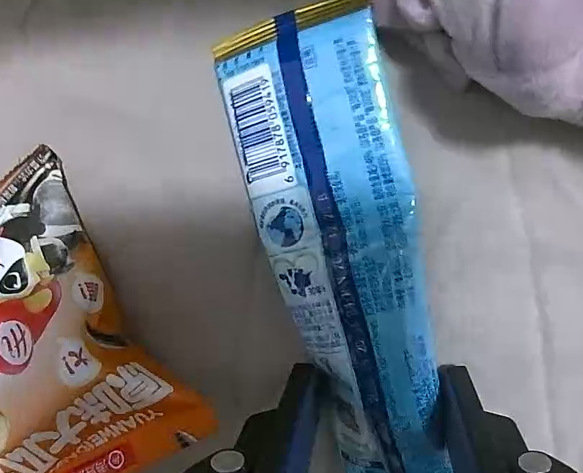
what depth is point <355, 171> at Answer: 3.2 in.
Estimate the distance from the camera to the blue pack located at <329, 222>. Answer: 3.4 in.
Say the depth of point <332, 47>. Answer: 3.0 in.
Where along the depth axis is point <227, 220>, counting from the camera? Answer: 4.7 in.
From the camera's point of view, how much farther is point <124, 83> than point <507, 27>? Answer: 1.7 in.
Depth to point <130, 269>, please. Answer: 5.0 in.
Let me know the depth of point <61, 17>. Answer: 4.8 in.
